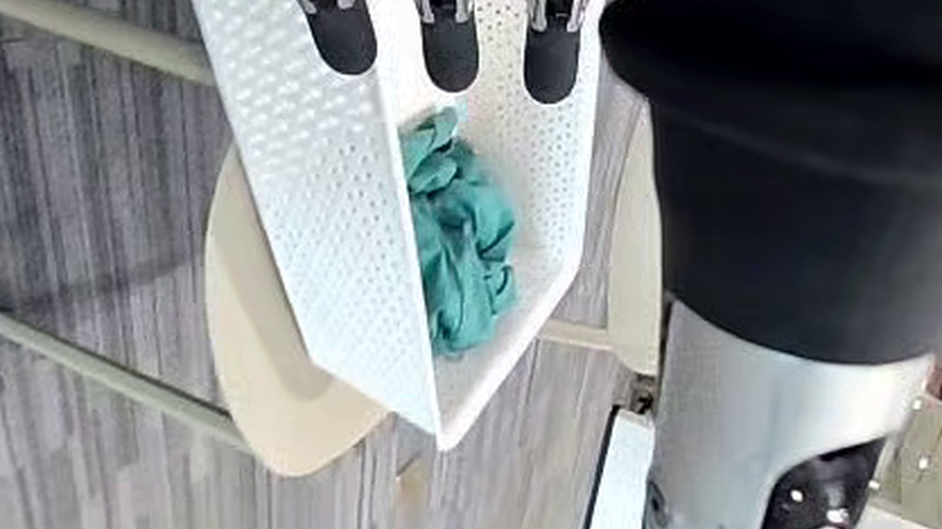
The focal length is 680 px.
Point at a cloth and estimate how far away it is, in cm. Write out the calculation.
Location: (461, 209)
Endpoints: (446, 109), (482, 341)
Size in pixels = sqrt((482 - 446)^2 + (341 - 109)^2) = 235 px
True size ≈ 19.5 cm
Distance from the camera = focal length * true size / size in pixels = 680 * 19.5 / 235 = 56.4 cm
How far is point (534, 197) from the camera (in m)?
0.638
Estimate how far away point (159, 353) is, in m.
0.894
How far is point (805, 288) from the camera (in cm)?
6.9
